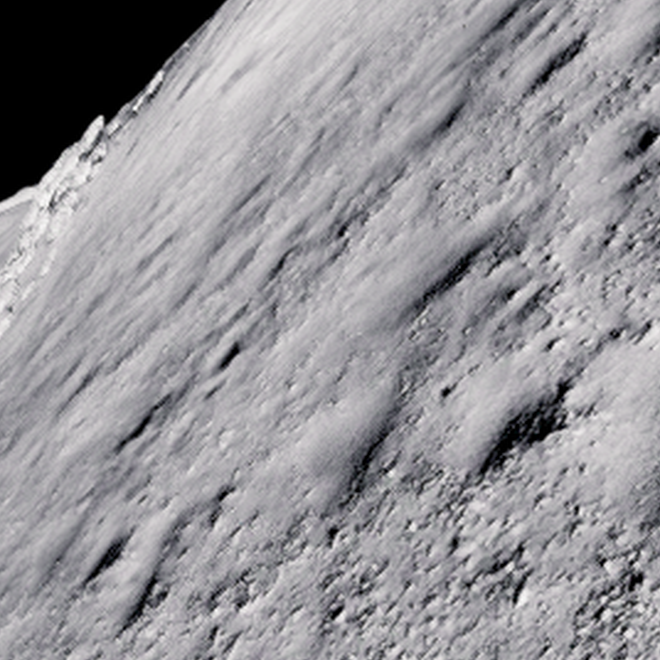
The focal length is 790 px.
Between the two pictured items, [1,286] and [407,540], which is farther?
[1,286]

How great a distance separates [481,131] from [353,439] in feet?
11.2

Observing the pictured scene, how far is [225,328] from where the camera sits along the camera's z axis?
877 centimetres

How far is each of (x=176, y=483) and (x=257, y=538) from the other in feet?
5.61

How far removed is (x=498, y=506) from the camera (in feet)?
14.0

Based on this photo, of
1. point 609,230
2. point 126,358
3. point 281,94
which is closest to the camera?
point 609,230

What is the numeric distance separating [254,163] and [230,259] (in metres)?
2.69

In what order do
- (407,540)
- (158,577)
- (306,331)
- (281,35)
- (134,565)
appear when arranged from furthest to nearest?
(281,35), (306,331), (134,565), (158,577), (407,540)

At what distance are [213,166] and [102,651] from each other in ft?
31.5

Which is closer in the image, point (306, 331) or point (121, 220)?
point (306, 331)

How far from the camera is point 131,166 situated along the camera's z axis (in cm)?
1840

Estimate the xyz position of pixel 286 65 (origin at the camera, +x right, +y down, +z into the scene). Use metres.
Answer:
(-0.89, -4.75, 14.39)

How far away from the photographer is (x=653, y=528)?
364 cm

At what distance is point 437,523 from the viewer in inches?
176

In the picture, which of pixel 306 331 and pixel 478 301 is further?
pixel 306 331

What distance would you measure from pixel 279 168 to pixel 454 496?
760cm

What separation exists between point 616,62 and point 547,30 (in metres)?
1.54

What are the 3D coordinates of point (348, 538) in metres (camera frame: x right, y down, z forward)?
(0.07, 1.26, 4.87)

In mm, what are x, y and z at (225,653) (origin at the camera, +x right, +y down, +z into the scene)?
(-683, 2037, 4886)

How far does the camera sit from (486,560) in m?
4.08

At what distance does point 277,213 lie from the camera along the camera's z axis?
10151mm

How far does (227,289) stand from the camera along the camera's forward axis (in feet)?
31.4

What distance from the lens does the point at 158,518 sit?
6770mm
